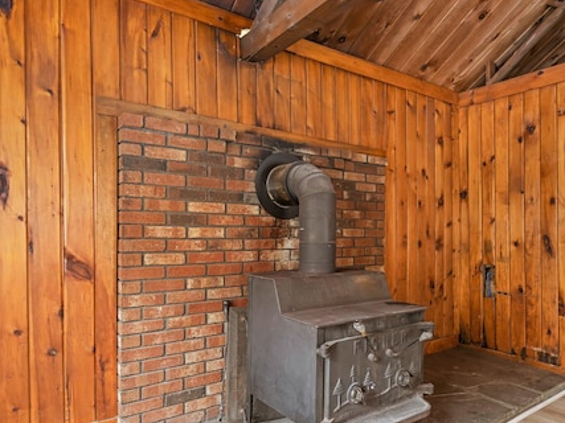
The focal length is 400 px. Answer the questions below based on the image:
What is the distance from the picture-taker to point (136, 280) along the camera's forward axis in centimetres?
219

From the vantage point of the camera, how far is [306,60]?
9.34 ft

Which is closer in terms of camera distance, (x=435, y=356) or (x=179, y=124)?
(x=179, y=124)

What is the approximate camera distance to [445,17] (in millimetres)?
2959

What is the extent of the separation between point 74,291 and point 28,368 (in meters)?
0.40

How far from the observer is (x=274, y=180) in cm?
246

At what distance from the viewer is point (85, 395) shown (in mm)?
2107

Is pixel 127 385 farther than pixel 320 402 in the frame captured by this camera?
Yes

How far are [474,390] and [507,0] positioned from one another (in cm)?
286

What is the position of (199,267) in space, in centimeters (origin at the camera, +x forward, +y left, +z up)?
(236, 46, -33)

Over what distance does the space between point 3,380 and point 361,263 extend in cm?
218

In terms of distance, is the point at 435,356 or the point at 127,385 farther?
the point at 435,356

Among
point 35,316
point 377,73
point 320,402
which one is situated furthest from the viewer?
point 377,73

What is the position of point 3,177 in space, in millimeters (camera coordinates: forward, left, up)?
(2004, 1259, 146)

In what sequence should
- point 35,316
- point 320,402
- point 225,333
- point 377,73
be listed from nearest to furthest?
point 320,402 < point 35,316 < point 225,333 < point 377,73

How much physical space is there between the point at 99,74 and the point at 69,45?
0.57 feet

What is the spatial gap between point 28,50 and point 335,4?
1.46 meters

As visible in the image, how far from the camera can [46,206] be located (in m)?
2.08

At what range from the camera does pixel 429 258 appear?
3443 mm

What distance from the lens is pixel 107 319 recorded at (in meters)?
2.17

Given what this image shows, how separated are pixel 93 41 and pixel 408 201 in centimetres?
243

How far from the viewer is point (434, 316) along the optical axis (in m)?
3.45

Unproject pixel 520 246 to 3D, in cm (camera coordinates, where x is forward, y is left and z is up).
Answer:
(322, -203, -30)
